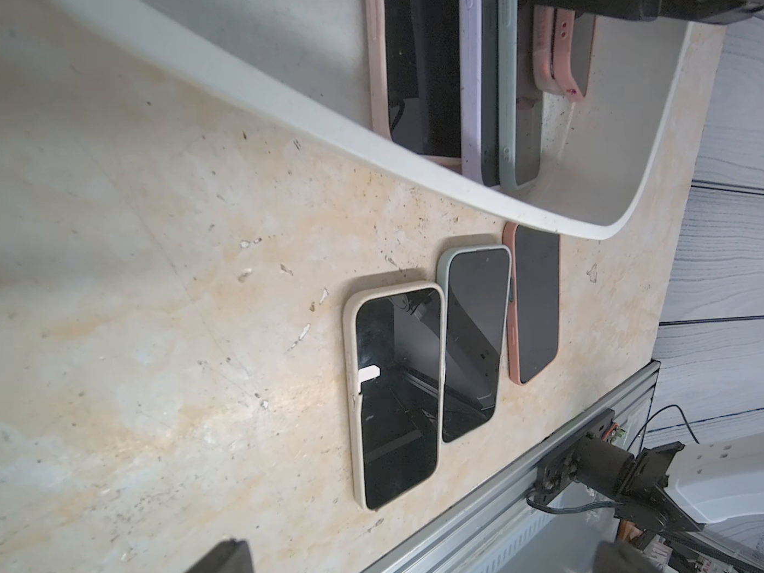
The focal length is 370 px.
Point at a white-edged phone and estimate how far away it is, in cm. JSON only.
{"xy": [393, 318], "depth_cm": 23.0}
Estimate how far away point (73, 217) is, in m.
0.13
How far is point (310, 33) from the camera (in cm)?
16.4
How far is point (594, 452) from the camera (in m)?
0.48
